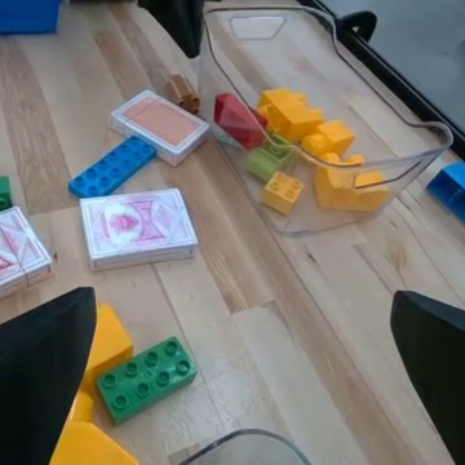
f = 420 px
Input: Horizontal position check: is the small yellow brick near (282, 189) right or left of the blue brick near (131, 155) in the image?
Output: right
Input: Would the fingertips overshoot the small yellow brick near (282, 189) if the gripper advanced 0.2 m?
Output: no
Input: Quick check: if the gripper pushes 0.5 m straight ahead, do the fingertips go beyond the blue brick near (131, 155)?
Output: yes
